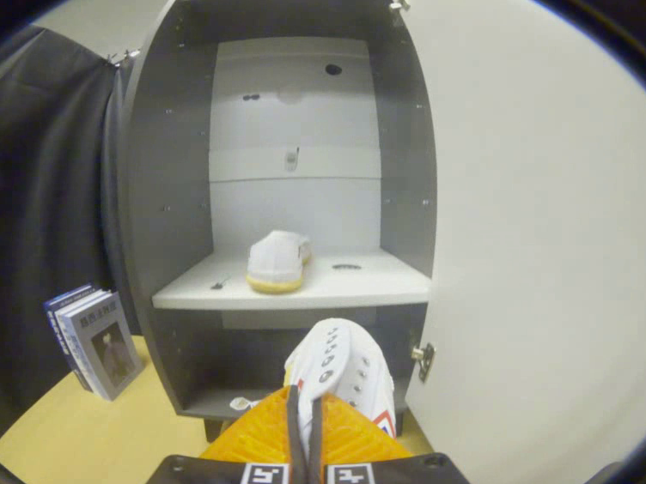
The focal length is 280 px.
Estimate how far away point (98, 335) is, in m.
0.438
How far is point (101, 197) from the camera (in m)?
0.722
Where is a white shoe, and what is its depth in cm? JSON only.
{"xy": [279, 256], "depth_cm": 29.1}
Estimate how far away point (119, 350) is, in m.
0.505
